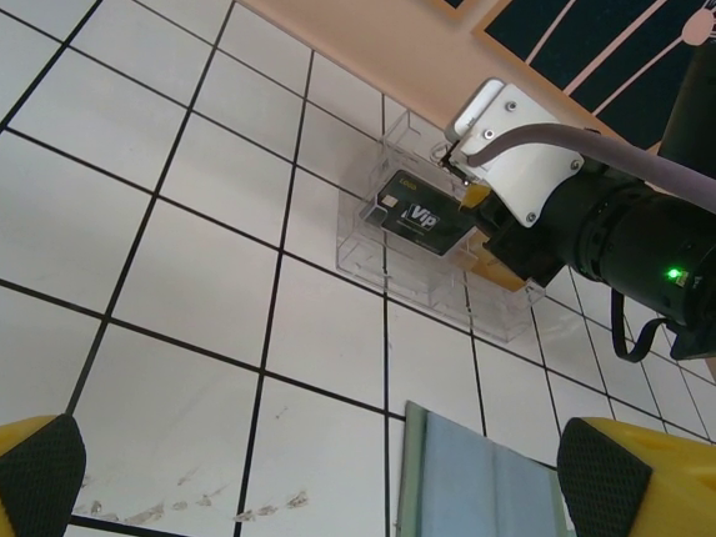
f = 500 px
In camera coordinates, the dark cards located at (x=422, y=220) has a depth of 15.9 inches.
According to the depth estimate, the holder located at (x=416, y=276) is 17.5 inches from the camera.
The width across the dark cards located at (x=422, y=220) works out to 1.9 inches.
